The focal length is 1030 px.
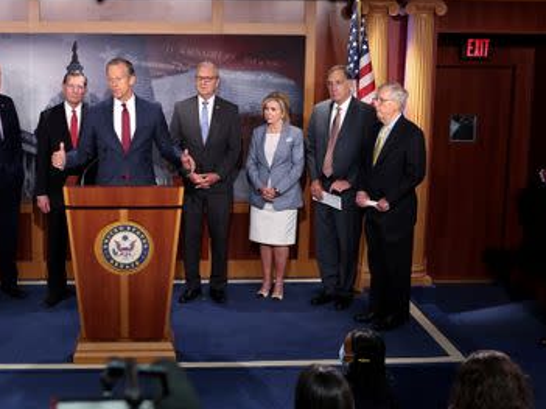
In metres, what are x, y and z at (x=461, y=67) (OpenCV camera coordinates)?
(1.58, -1.16, 9.04)

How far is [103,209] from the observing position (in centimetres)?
608

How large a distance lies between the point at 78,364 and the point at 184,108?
2.49 meters

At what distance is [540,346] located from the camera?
24.1 feet

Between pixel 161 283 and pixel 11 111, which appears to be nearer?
pixel 161 283

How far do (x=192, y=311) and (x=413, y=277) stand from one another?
2.13 metres

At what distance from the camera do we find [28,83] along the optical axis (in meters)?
8.48

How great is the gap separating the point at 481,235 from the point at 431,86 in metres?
1.47

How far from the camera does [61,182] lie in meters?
7.90

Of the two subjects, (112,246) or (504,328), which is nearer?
(112,246)

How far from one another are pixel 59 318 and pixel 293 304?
1855 mm

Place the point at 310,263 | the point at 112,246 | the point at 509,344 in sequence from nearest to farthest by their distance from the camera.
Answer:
the point at 112,246 → the point at 509,344 → the point at 310,263

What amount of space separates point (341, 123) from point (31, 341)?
2872 mm

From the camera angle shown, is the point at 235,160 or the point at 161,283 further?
the point at 235,160

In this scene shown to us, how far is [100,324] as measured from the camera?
20.8 feet

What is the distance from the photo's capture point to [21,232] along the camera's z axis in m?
8.68

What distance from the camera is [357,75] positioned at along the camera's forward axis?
8278mm

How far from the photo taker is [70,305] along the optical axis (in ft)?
25.9

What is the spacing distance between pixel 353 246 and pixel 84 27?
2861mm

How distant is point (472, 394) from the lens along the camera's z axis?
377cm

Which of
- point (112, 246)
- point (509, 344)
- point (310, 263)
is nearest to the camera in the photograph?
point (112, 246)

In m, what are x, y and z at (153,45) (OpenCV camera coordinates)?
(-1.01, -1.34, 8.63)

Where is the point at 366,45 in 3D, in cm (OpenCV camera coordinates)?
(73, -125, 833)
